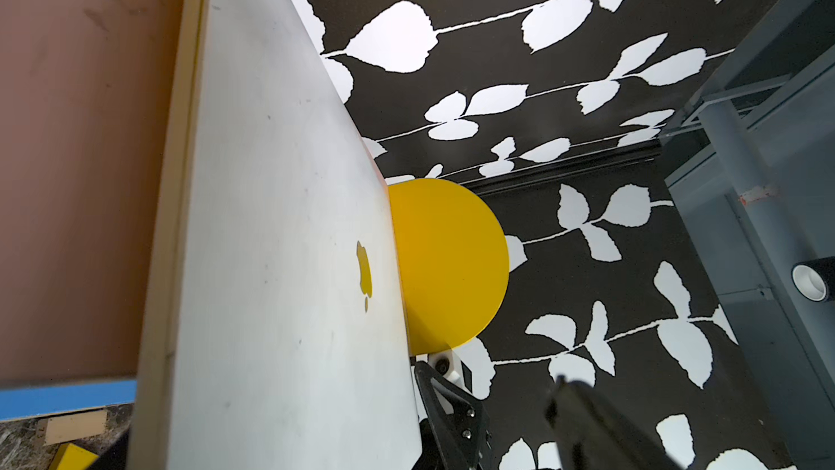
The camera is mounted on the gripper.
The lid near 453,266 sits 18.1 inches from the camera.
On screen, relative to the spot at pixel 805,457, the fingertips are higher.
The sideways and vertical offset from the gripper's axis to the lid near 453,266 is 3.5 inches to the right and 8.1 inches down.
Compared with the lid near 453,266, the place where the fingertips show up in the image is lower.
